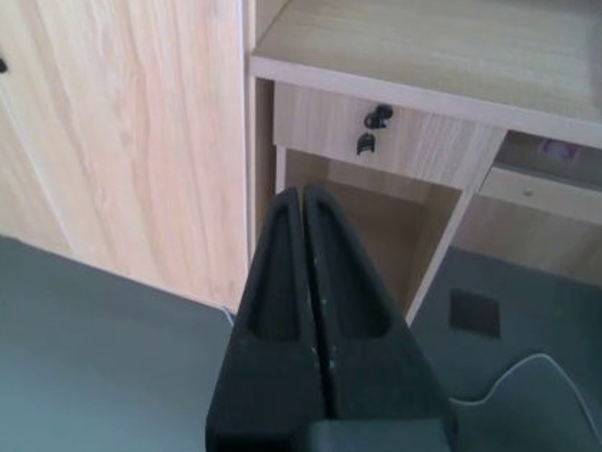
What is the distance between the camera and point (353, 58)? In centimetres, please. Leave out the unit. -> 56.1
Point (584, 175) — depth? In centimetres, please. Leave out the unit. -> 60.2
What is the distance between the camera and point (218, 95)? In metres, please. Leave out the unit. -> 0.592
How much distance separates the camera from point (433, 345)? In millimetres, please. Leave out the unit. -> 1074
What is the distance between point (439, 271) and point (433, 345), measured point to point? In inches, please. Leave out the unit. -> 7.7
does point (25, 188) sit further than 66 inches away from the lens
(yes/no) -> no
